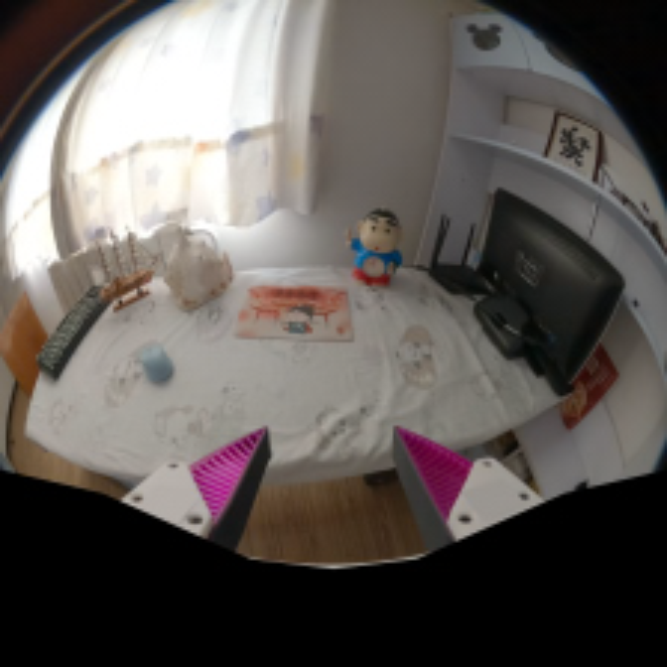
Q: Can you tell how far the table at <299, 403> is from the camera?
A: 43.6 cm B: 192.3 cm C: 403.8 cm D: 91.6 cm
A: A
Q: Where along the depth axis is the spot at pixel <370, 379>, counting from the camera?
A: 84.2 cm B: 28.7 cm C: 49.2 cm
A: C
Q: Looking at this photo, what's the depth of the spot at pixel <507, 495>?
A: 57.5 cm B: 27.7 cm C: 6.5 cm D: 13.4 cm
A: C
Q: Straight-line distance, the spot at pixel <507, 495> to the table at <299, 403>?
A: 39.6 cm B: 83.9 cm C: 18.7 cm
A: A
